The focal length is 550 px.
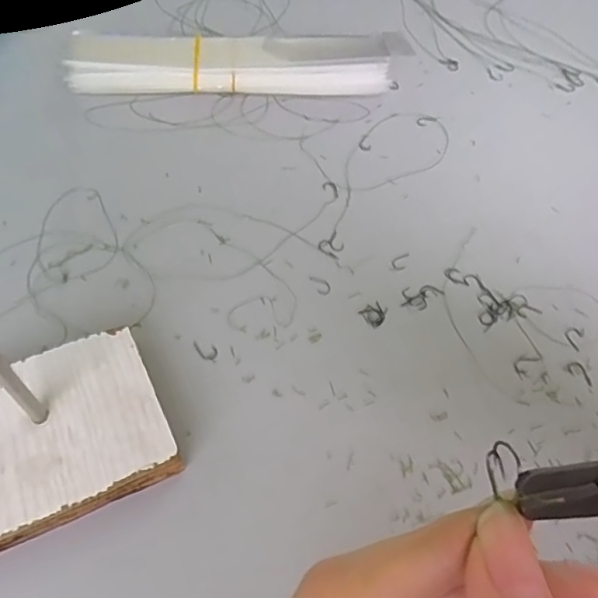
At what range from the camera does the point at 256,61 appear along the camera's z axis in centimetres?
36.0

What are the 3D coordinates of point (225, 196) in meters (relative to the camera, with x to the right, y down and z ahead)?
(-0.042, -0.059, 0.316)

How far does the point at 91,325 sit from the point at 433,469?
173mm

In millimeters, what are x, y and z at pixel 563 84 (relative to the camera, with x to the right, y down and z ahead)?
(188, -152, 390)

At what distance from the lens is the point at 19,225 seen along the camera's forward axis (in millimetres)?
299

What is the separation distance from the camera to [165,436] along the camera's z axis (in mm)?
220

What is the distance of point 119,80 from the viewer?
13.62 inches

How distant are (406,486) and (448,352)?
7.0 cm

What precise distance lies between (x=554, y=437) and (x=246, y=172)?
21.7 cm

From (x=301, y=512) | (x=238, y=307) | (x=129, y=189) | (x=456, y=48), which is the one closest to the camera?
(x=301, y=512)

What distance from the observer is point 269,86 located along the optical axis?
35.7 centimetres

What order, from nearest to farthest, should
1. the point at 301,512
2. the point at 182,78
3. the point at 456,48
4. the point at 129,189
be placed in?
the point at 301,512 < the point at 129,189 < the point at 182,78 < the point at 456,48

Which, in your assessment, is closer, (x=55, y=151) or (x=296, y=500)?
(x=296, y=500)

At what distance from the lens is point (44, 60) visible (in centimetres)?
35.1

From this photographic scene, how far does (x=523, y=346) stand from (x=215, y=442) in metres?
0.156

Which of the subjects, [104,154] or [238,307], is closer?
[238,307]

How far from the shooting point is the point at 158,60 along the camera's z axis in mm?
348

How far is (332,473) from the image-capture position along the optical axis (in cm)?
23.5

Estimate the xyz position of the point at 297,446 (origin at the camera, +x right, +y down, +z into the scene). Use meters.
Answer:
(-0.001, 0.065, 0.241)

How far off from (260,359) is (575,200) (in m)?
0.212

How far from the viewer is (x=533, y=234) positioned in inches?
12.39

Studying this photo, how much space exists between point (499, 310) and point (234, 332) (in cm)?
13.6

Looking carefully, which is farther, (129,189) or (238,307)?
(129,189)
